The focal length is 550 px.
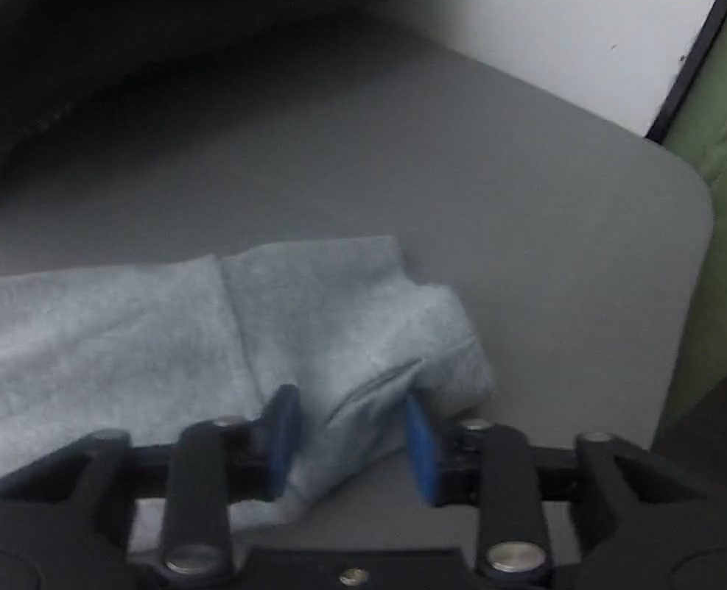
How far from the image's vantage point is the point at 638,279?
225mm

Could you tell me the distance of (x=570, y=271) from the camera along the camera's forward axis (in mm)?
219

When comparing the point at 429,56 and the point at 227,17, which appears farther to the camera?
the point at 429,56

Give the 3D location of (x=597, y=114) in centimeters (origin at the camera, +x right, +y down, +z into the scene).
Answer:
(15.8, -12.0, 33.1)

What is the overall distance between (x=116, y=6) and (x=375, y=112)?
0.140 m

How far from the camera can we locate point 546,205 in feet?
0.806

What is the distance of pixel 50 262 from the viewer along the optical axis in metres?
0.166

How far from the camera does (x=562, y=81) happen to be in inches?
12.93

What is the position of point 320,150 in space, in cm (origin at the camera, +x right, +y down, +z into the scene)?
(-1.9, -6.4, 23.6)

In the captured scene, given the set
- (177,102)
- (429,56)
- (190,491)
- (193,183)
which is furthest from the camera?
(429,56)

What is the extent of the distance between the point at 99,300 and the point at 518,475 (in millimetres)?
132

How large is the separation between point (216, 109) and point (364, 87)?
85 millimetres

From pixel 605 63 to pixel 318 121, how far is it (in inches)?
7.86

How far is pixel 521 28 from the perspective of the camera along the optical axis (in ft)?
1.054

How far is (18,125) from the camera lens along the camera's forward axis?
0.562ft

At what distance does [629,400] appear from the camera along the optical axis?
0.181 metres

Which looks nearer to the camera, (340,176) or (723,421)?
(340,176)

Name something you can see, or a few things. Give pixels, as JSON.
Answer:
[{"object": "sleeve cuff", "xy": [348, 322]}]
